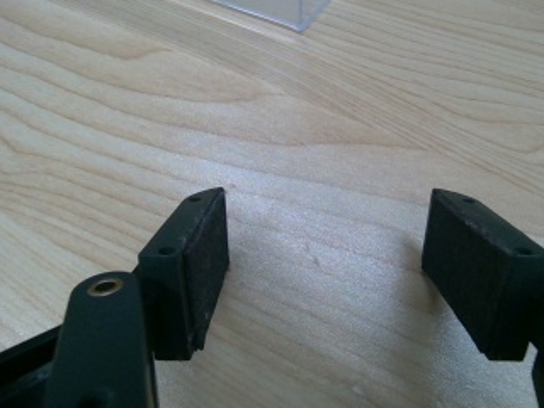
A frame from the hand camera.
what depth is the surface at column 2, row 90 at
roughly 14.9cm
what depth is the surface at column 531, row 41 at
roughly 15.1cm
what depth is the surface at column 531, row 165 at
roughly 12.1cm
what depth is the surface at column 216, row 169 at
roughly 12.6cm
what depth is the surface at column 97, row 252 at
roughly 11.4cm
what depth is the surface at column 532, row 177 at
roughly 11.9cm
